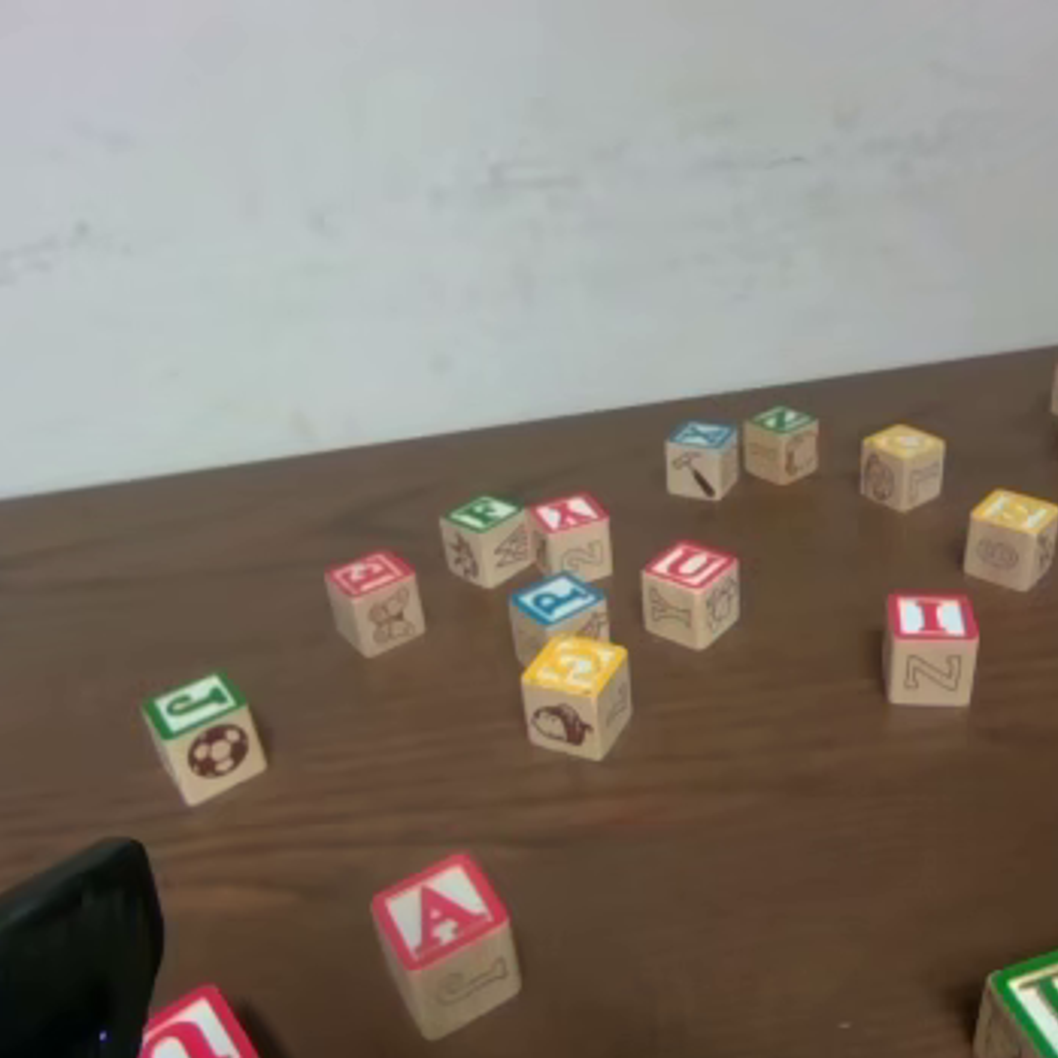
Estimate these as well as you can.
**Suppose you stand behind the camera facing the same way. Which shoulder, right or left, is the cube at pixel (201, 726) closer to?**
left

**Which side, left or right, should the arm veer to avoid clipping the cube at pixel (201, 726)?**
right

